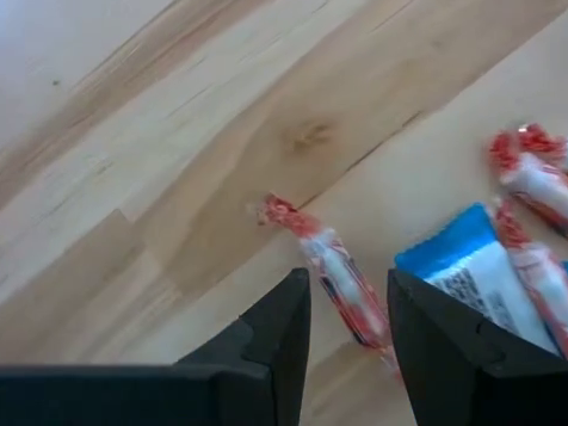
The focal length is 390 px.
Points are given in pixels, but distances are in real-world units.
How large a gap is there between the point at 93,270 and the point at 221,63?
0.277 feet

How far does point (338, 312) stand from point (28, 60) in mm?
138

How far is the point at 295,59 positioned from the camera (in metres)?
0.129

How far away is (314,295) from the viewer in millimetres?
130

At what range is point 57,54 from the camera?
0.140 metres

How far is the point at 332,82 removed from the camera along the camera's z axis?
12.7cm

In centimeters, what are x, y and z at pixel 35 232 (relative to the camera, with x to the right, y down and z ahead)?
(-8.8, 0.7, 14.3)

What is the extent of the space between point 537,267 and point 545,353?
6.2 cm

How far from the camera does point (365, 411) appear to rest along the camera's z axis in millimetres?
129

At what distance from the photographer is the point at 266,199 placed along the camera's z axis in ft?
0.432

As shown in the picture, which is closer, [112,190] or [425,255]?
[425,255]

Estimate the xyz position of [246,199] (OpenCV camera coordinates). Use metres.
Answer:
(-0.012, -0.004, 0.132)

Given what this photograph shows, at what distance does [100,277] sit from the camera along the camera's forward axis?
0.460 feet

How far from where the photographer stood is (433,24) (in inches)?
4.82

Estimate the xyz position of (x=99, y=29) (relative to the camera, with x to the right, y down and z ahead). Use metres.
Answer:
(-0.063, -0.063, 0.137)

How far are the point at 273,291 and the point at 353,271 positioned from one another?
47 millimetres

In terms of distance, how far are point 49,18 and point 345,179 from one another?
0.116 m

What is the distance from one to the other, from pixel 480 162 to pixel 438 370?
0.077 m

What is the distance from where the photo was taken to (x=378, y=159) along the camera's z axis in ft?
0.413
